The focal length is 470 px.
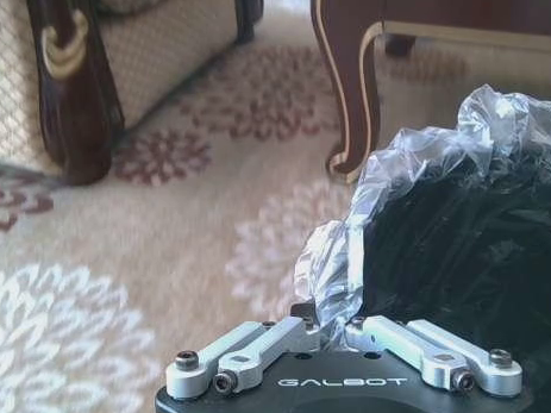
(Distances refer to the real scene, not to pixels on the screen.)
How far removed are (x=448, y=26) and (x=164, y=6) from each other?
65.8cm

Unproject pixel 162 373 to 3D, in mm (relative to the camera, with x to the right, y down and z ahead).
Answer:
(-147, 218, 622)

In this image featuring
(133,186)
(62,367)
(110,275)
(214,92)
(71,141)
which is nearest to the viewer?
(62,367)

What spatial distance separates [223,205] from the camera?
896mm

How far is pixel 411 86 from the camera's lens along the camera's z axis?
50.57 inches

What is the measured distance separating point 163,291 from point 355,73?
0.479 metres

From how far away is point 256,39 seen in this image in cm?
158.9

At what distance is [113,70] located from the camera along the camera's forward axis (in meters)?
0.951

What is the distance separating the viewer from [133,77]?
101.9 cm

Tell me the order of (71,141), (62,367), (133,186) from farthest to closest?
1. (133,186)
2. (71,141)
3. (62,367)

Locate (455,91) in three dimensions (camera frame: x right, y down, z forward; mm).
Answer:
(492, -316, 1251)

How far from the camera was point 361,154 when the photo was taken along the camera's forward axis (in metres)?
0.895

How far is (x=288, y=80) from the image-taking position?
4.361 ft

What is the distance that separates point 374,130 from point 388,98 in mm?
412

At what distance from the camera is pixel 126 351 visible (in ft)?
2.134

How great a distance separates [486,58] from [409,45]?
0.242 meters

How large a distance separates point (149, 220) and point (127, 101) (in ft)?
0.985

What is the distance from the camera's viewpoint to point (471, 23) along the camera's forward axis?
68.5 cm

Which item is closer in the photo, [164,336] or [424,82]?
[164,336]

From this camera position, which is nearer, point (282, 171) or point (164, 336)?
point (164, 336)

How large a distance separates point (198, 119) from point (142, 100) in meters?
0.146

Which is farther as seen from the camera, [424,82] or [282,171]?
[424,82]

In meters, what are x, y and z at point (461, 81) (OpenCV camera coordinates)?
(0.528, -0.356, 1.298)
